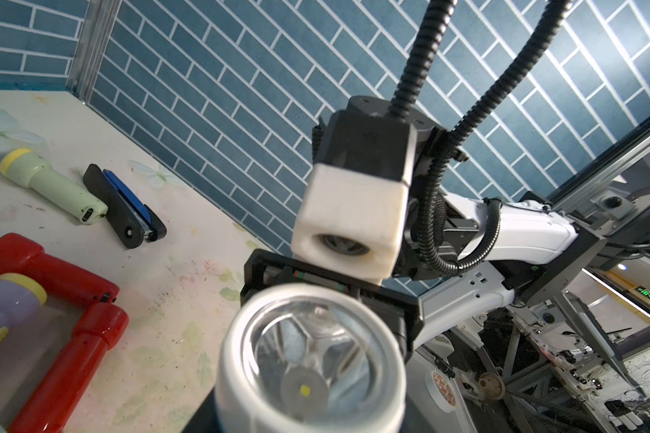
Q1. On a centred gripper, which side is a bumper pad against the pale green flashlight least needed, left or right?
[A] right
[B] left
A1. A

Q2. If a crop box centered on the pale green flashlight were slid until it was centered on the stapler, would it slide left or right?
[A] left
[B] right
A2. B

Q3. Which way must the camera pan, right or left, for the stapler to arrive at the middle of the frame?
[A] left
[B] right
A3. A

